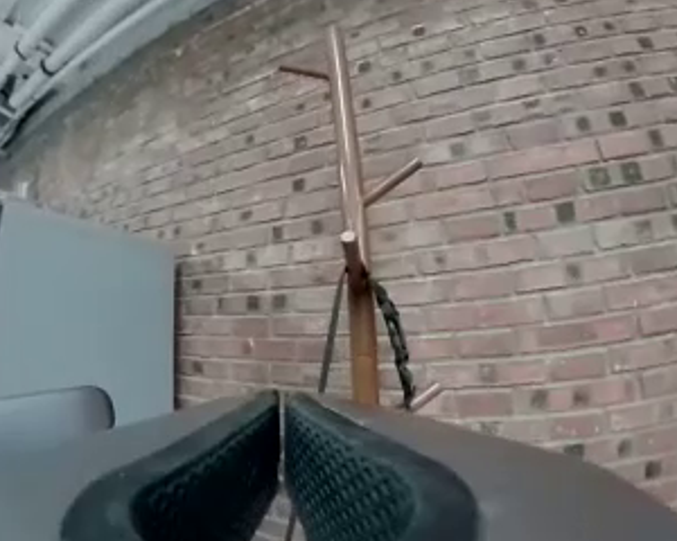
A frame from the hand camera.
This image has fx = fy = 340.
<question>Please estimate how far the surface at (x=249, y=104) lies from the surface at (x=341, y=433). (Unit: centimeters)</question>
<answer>104.9</answer>
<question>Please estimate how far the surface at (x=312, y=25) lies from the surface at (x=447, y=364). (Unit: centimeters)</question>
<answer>101.0</answer>
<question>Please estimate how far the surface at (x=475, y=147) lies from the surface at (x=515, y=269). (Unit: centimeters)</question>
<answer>27.3</answer>
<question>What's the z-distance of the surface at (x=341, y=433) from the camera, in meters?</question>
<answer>0.094</answer>
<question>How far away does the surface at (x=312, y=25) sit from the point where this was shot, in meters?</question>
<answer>0.898</answer>
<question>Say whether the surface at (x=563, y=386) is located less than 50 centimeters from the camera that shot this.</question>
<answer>No</answer>
